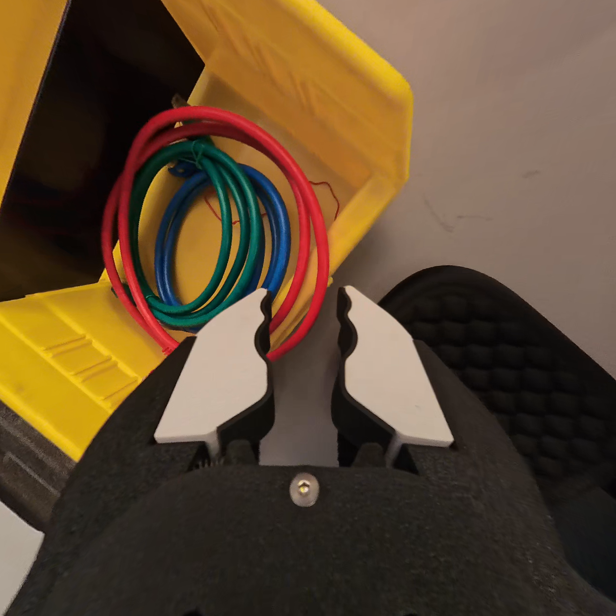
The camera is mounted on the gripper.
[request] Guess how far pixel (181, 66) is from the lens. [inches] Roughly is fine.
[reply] It's roughly 6 inches from the lens.
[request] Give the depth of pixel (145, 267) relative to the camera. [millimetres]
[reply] 212 millimetres.
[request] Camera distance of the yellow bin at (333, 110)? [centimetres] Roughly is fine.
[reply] Roughly 10 centimetres from the viewpoint.
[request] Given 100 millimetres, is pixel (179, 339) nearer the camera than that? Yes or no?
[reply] no
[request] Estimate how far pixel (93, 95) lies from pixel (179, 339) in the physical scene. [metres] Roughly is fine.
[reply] I get 0.15 metres.
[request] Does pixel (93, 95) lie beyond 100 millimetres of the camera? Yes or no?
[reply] yes
